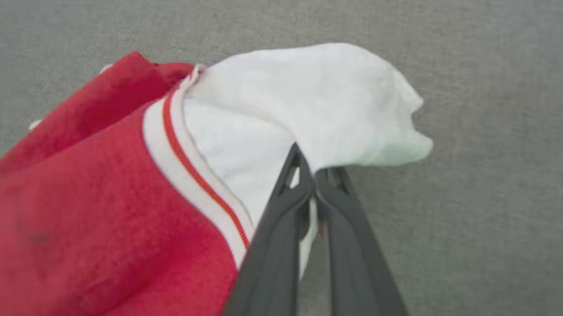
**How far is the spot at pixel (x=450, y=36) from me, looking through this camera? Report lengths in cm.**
17.3 centimetres

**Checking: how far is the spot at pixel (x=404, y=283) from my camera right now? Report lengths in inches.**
6.1 inches

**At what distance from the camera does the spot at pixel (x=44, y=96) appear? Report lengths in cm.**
21.8 centimetres

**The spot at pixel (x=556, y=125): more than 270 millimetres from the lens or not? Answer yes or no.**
no

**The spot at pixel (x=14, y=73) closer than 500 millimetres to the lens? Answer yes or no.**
yes

